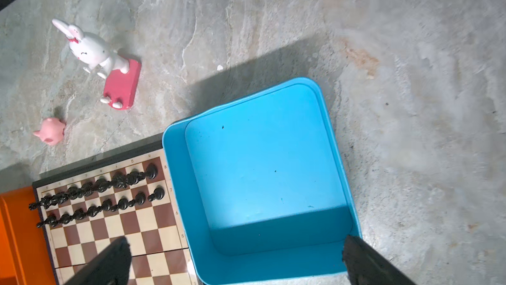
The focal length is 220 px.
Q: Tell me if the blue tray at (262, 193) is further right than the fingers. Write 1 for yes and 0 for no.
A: 1
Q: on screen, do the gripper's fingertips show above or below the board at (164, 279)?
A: Above.
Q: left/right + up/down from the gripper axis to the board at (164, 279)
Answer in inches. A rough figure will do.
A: 4 in left and 9 in down.
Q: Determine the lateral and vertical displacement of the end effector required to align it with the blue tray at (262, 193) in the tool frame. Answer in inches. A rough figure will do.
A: 1 in right and 4 in down.
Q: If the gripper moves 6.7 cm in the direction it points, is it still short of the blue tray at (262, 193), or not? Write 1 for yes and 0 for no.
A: 1
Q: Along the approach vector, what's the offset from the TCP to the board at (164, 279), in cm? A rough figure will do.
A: 13 cm.
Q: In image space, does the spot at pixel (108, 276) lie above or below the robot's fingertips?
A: Below.
